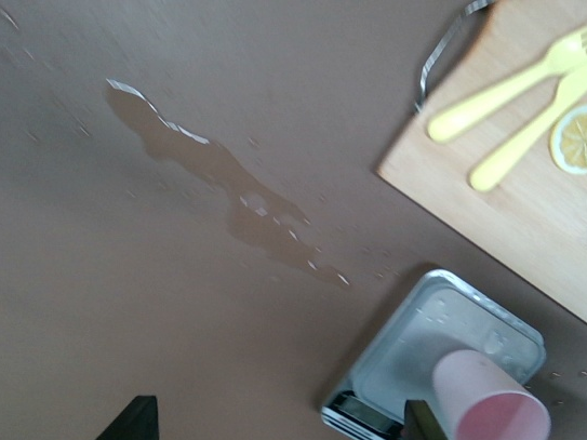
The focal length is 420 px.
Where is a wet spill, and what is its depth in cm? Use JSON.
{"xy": [263, 218], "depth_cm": 39.6}
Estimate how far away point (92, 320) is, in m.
0.43
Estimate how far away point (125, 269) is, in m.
0.41
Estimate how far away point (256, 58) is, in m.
0.35
